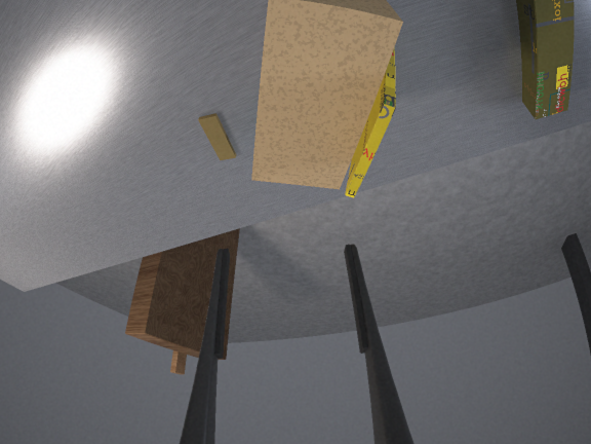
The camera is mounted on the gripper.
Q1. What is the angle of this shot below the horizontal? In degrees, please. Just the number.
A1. 33

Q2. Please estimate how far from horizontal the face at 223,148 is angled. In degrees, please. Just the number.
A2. 0

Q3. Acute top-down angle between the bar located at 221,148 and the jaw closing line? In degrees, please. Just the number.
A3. 77

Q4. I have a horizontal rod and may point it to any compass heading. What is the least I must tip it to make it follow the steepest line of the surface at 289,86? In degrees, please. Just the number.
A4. 0

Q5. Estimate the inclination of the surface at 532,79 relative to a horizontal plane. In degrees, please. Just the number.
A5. 89

